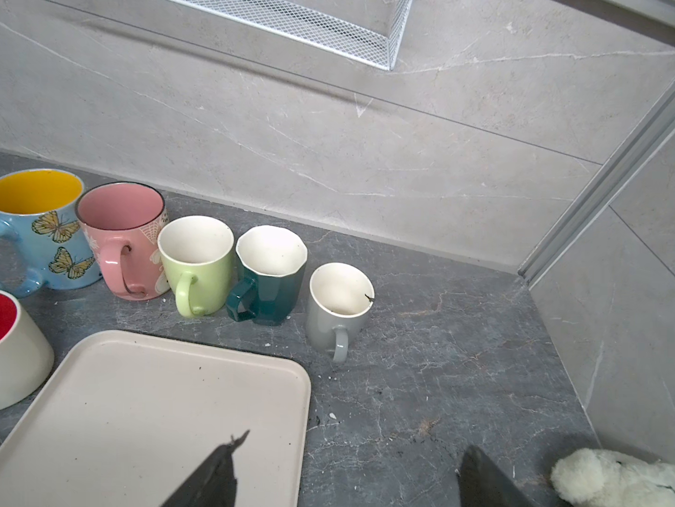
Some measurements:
(1) If the arm reached for the image centre instead of the beige tray located at [141, 400], which way would it need to shift to reach the beige tray located at [141, 400], left or right?
Solution: Left.
(2) Hand placement for shoving the handle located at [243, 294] toward the gripper: left or right side of it, from the camera's view?
Solution: Left.
(3) If the beige tray located at [141, 400] swapped spots with whatever lies at the centre of the frame, would the beige tray located at [141, 400] head left or right?
Solution: Right.
(4) Which direction, left or right, do you sweep the handle to get it closer to the gripper, as the camera sees it?
Solution: Right.
